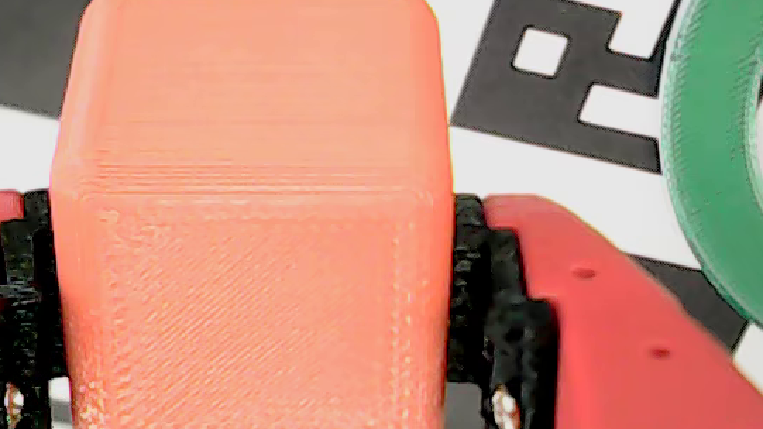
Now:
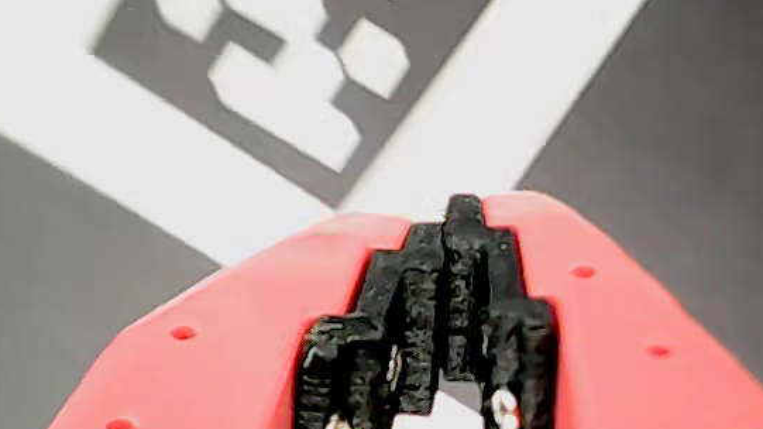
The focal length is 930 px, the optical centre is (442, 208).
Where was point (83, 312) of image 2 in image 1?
out of view
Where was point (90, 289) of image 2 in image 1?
out of view
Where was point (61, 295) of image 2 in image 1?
out of view
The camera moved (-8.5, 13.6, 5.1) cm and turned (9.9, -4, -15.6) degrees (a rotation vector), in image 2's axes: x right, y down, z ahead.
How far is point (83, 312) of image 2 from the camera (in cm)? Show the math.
In image 1: out of view, so can't triangulate
Depth by eye ≈ 25.1 cm
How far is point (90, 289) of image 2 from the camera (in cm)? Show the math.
In image 1: out of view, so can't triangulate
Depth by eye ≈ 24.8 cm
